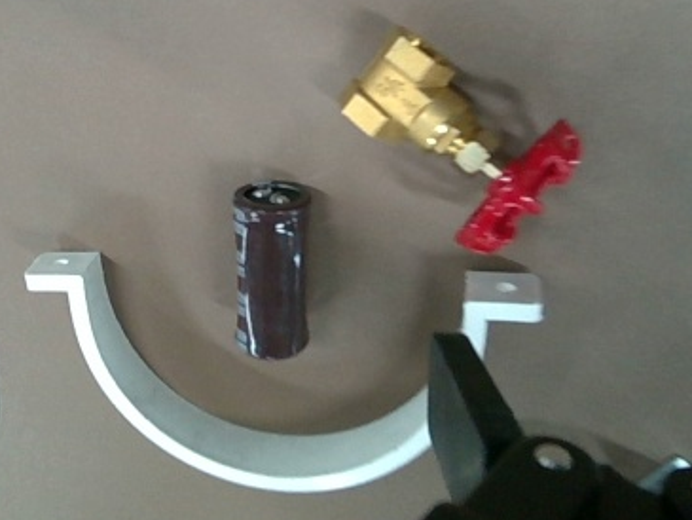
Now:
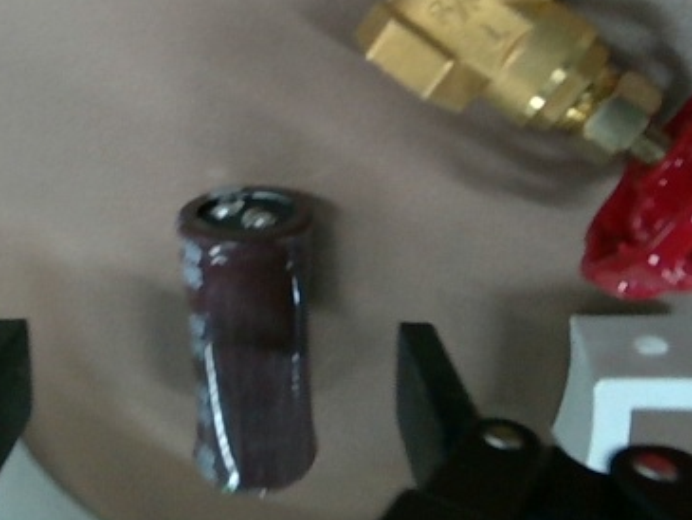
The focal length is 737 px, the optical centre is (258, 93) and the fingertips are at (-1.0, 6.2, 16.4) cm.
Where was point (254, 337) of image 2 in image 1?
[273, 266]
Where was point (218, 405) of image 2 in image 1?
[248, 305]
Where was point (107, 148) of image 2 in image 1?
[192, 152]
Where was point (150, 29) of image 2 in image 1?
[222, 84]
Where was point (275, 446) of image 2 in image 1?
[282, 332]
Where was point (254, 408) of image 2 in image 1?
[271, 307]
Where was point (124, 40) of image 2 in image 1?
[206, 90]
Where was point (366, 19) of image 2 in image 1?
[345, 89]
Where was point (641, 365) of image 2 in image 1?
[495, 296]
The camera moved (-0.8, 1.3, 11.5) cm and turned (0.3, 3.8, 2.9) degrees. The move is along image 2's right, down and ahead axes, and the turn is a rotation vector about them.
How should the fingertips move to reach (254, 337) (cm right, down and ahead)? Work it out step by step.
Same point in image 1: (273, 266)
Lens distortion: small
Without the rotation = (273, 266) rotated by (-0.3, -3.8, -2.9) degrees = (233, 270)
Shift in y = 270 - 337 = -67 px
Pixels from centre = 270 - 93 = 177 px
Depth = (focal length * move down - pixels from centre * move ahead) / shift = (737 * 1.3 - 177 * 11.5) / (-67) = (958.1 - 2035.5) / (-67) = -1077.4 / (-67) = 16.1 cm
Right of the camera = (x - centre x) * depth / focal length = (254 - 258) * 16.1 / 737 = -0.1 cm
Down from the camera = (y - centre y) * depth / focal length = (337 - 93) * 16.1 / 737 = 5.3 cm
Offset = (right, down, depth) - fingertips = (-0.1, 5.3, 16.1) - (-1.0, 6.2, 16.4) = (0.9, -0.9, -0.3) cm
Is that point where the fingertips would close? yes
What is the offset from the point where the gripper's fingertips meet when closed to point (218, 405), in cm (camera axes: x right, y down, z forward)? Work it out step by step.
Same point in image 1: (248, 305)
Lens distortion: small
Without the rotation = (248, 305) rotated by (-0.3, -3.8, -2.9) degrees = (210, 311)
Shift in y = 311 - 405 = -94 px
Pixels from centre = 311 - 93 = 218 px
Depth = (focal length * move down - pixels from centre * move ahead) / shift = (737 * 1.3 - 218 * 11.5) / (-94) = (958.1 - 2507) / (-94) = -1548.9 / (-94) = 16.5 cm
Right of the camera = (x - centre x) * depth / focal length = (218 - 258) * 16.5 / 737 = -0.9 cm
Down from the camera = (y - centre y) * depth / focal length = (405 - 93) * 16.5 / 737 = 7.0 cm
Offset = (right, down, depth) - fingertips = (-0.9, 7.0, 16.5) - (-1.0, 6.2, 16.4) = (0.1, 0.8, 0.1) cm
Is that point where the fingertips would close? yes
